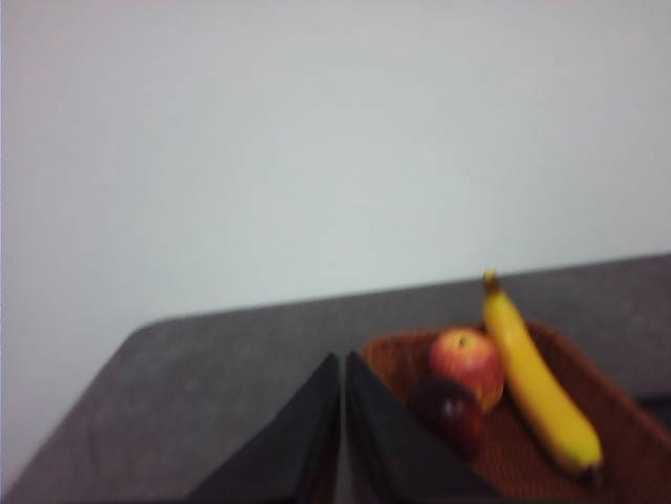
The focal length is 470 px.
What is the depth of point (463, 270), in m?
0.777
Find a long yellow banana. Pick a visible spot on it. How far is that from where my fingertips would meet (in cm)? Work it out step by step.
Where the fingertips would meet: at (347, 367), depth ≈ 12.3 cm
Long yellow banana: at (567, 435), depth ≈ 35.3 cm
Ahead = object depth - fingertip depth = 35.3 - 12.3 = 23.0 cm
Right of the fingertips ≈ 16.5 cm
Down from the fingertips ≈ 10.5 cm
Total distance = √(ahead² + right² + down²) = √(23.0² + 16.5² + 10.5²) = 30.2 cm
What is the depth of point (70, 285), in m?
0.716
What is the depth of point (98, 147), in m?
0.667
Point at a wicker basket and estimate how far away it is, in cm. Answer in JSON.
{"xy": [511, 461], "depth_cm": 38.1}
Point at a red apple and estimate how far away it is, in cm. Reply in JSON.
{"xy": [464, 356], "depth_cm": 42.1}
